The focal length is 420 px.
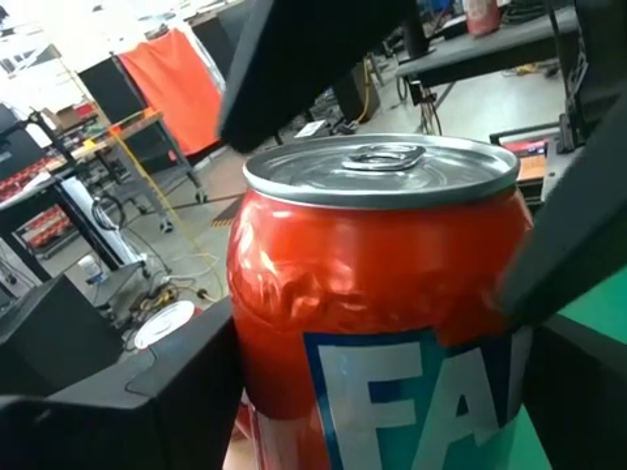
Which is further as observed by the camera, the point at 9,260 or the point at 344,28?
the point at 9,260

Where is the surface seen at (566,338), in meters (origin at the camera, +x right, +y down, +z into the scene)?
(0.048, 0.020, 0.076)

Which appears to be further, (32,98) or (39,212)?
(32,98)

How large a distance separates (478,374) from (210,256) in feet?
10.461

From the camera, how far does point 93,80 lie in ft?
15.551

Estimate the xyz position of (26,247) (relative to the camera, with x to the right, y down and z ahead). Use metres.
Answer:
(-1.907, 0.083, 2.912)

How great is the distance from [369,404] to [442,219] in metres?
0.034

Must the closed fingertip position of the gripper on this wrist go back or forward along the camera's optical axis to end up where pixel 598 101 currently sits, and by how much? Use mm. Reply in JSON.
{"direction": "forward", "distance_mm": 323}

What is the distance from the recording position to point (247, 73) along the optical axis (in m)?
0.105

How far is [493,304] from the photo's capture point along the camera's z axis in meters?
0.071

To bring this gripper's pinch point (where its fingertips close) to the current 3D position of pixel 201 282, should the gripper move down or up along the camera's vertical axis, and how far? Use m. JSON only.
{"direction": "down", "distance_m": 0.297}

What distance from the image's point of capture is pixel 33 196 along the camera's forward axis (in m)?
2.862

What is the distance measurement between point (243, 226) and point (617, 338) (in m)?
0.391

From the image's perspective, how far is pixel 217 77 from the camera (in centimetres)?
550.9

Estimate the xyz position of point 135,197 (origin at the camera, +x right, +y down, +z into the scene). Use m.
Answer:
(-1.822, -0.381, 4.442)

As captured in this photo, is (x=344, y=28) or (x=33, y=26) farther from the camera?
(x=33, y=26)

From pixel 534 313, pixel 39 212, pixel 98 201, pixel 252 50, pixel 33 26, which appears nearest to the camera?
pixel 534 313

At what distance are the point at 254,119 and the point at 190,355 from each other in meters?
0.064

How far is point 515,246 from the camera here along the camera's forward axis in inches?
2.87

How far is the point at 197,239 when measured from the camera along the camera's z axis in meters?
3.571

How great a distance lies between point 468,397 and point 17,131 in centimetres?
347.6

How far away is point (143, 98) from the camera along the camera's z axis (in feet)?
16.213

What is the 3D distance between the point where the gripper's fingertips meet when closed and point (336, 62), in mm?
71

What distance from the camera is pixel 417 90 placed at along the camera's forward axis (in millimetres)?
1018

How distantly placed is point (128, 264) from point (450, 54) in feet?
10.196

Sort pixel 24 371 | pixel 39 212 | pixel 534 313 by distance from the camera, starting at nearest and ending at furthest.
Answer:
pixel 534 313, pixel 24 371, pixel 39 212

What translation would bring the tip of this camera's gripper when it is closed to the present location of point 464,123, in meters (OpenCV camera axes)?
(1.082, -0.832, 2.903)
